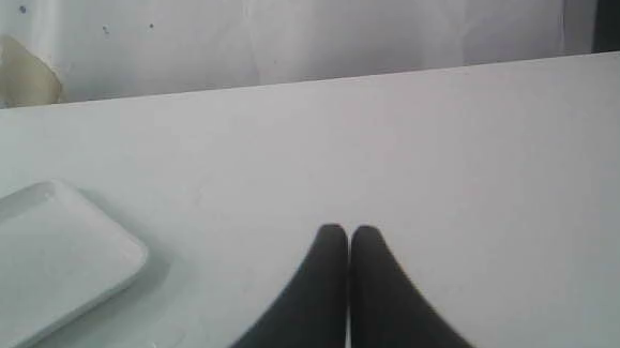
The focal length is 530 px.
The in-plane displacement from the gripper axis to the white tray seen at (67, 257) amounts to 23.2cm to the left and 18.1cm down.
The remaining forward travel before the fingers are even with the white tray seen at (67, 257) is 29.3cm.
